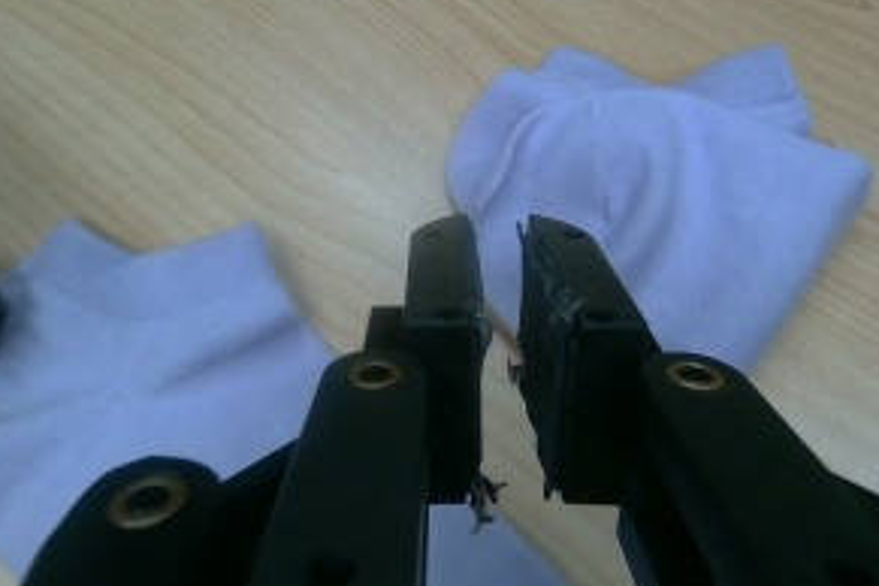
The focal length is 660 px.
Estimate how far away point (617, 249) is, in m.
0.159
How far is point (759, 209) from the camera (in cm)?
15.7
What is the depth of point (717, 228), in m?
0.159
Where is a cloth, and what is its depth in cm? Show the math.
Pixel: (684, 167)
Edge pixels: (461, 211), (862, 205)
Size in the image = √((862 - 461)² + (211 - 205)²) = 401 px
Actual size ≈ 9.8 cm
Depth = focal length · actual size / size in the image = 660 · 9.8 / 401 = 16.1 cm
